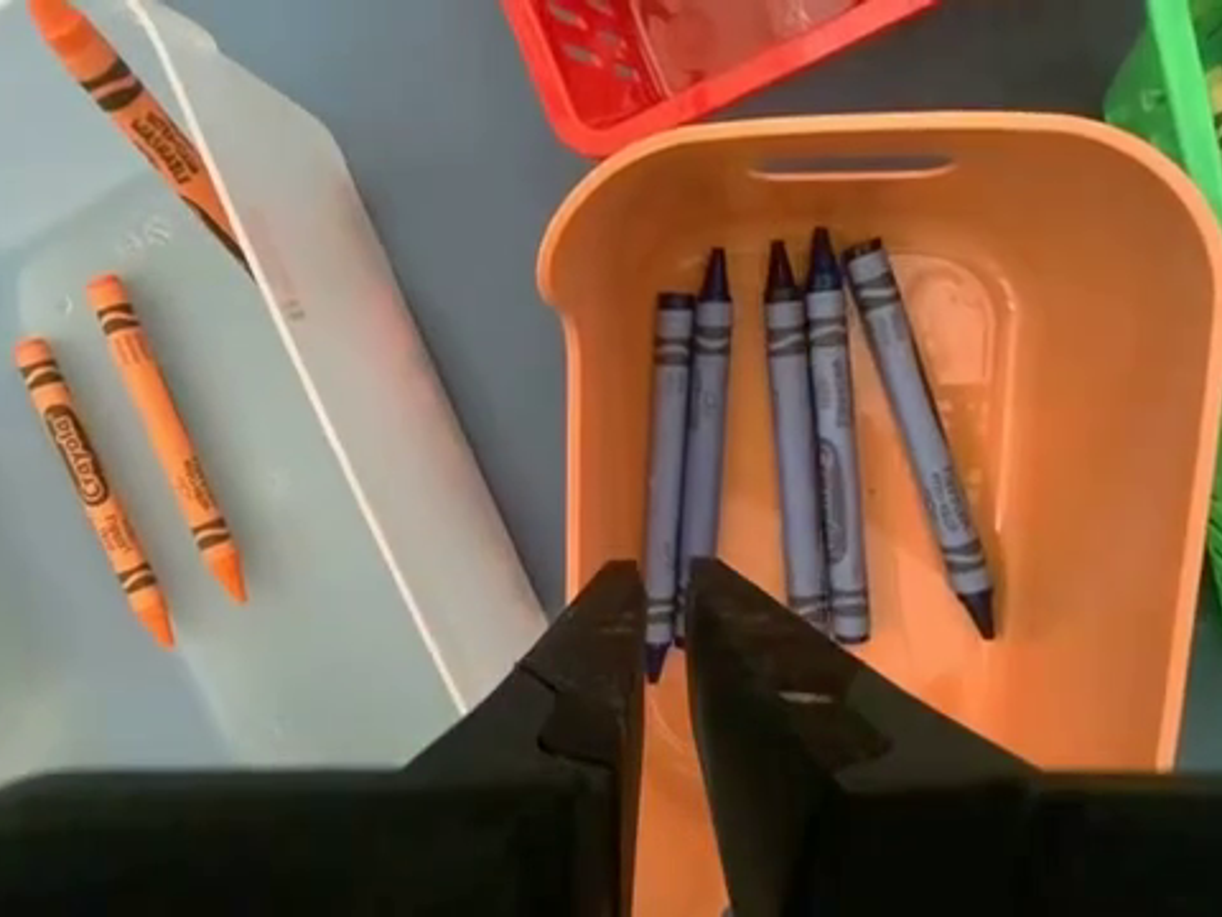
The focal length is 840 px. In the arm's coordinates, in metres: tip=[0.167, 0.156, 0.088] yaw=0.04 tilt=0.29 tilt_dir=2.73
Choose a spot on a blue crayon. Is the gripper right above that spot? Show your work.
Blue crayon: pixel (869, 271)
Spot straight below the gripper: (733, 456)
Gap right in the picture ≈ 0.027 m
Gap up in the picture ≈ 0.041 m
Picture right, in the arm's axes = (cos(yaw), sin(yaw)) = (cos(0.04), sin(0.04)) = (0.999, 0.040)
Picture up, in the arm's axes = (-sin(yaw), cos(yaw)) = (-0.040, 0.999)
Move = gap right * picture right + gap up * picture up = 0.027 * (0.999, 0.040) + 0.041 * (-0.040, 0.999) = (0.025, 0.042) m
Target = tip + move = (0.167, 0.156) + (0.025, 0.042) = (0.192, 0.198) m
Distance to move = sqrt(0.025^2 + 0.042^2) = 0.049 m
Lined up (within 0.02 m)? 0.049 >= 0.02, so no
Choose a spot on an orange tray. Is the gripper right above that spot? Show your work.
Orange tray: pixel (1045, 227)
Spot straight below the gripper: (733, 456)
Gap right in the picture ≈ 0.055 m
Gap up in the picture ≈ 0.050 m
Picture right, in the arm's axes = (cos(yaw), sin(yaw)) = (cos(0.04), sin(0.04)) = (0.999, 0.040)
Picture up, in the arm's axes = (-sin(yaw), cos(yaw)) = (-0.040, 0.999)
Move = gap right * picture right + gap up * picture up = 0.055 * (0.999, 0.040) + 0.050 * (-0.040, 0.999) = (0.053, 0.052) m
Target = tip + move = (0.167, 0.156) + (0.053, 0.052) = (0.220, 0.208) m
Distance to move = sqrt(0.053^2 + 0.052^2) = 0.074 m
Lined up (within 0.02 m)? 0.074 >= 0.02, so no
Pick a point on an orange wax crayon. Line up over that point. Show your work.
Orange wax crayon: pixel (31, 355)
Spot straight below the gripper: (733, 456)
Gap right in the picture ≈ -0.184 m
Gap up in the picture ≈ 0.018 m
Picture right, in the arm's axes = (cos(yaw), sin(yaw)) = (cos(0.04), sin(0.04)) = (0.999, 0.040)
Picture up, in the arm's axes = (-sin(yaw), cos(yaw)) = (-0.040, 0.999)
Move = gap right * picture right + gap up * picture up = -0.184 * (0.999, 0.040) + 0.018 * (-0.040, 0.999) = (-0.185, 0.011) m
Target = tip + move = (0.167, 0.156) + (-0.185, 0.011) = (-0.018, 0.167) m
Distance to move = sqrt((-0.185)^2 + 0.011^2) = 0.185 m
Lined up already (within 0.02 m)? 0.185 >= 0.02, so no
